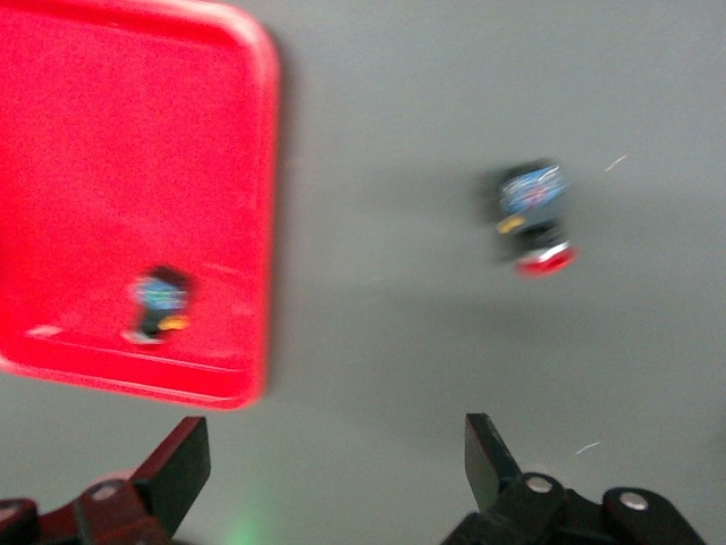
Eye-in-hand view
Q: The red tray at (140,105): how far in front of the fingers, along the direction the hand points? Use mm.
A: Estimated 176 mm.
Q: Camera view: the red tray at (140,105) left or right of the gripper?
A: Hmm, left.
